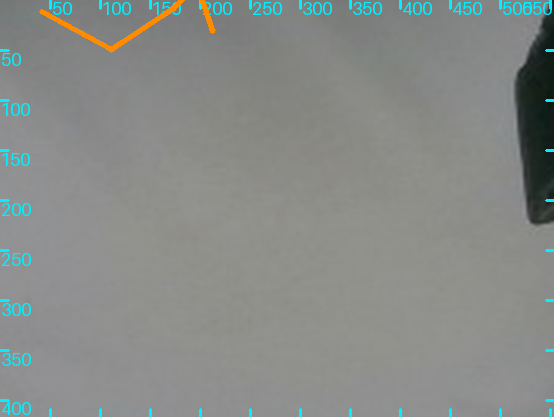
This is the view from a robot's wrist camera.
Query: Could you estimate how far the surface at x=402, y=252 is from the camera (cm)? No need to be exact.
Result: 24cm
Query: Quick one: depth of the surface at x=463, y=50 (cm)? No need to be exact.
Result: 18cm
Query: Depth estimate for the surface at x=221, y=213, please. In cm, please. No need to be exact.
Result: 22cm
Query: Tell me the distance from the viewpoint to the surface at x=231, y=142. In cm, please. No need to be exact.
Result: 20cm
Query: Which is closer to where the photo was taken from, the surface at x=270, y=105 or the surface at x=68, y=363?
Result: the surface at x=270, y=105
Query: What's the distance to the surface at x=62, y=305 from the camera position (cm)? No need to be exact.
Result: 25cm
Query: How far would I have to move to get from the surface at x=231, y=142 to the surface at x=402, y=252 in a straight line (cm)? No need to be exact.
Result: 8cm
